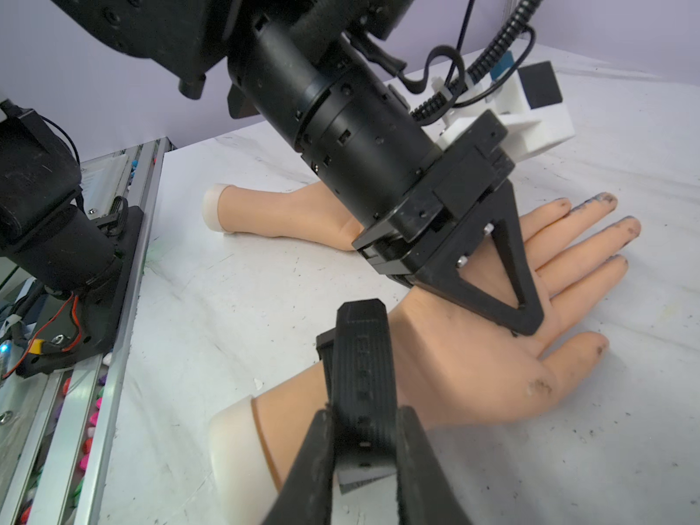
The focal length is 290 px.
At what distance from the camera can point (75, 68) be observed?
0.458m

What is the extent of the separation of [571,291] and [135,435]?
0.965 feet

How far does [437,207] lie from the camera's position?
0.369ft

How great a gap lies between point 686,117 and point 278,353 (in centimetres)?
51.1

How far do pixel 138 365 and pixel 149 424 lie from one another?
5.2cm

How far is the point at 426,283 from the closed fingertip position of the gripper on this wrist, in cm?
6.1

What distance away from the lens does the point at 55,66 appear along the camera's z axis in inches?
17.76

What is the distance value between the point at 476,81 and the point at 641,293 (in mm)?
189

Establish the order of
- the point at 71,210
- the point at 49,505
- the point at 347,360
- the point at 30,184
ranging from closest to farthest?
the point at 347,360, the point at 49,505, the point at 30,184, the point at 71,210

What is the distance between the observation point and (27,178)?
0.755 feet

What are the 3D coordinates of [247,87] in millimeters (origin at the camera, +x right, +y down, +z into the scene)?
(-50, -80, 146)

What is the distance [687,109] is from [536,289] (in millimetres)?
403

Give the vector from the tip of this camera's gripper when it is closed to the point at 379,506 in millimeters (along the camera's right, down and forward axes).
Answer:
(11, 73, 64)

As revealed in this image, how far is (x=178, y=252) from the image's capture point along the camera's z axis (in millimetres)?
328

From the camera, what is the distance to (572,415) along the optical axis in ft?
0.549

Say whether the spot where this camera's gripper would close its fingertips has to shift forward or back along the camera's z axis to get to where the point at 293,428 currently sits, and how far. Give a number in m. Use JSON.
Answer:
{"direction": "forward", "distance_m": 0.027}

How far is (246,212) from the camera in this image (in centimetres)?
29.4

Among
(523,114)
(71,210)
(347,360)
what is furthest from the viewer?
(71,210)

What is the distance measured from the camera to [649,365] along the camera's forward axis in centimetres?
17.6

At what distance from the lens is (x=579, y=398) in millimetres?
172

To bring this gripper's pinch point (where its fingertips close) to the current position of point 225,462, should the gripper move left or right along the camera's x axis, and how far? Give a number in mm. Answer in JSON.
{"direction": "left", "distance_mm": 53}

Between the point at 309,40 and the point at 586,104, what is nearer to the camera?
the point at 309,40

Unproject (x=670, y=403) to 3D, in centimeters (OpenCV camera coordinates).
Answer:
(18.4, 7.5, 16.2)

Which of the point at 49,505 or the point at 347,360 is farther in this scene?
the point at 49,505

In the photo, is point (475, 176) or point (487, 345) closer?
point (475, 176)

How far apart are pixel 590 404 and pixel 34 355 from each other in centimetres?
41.5

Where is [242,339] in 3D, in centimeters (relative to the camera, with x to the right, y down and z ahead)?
(-8.6, 5.8, 24.2)
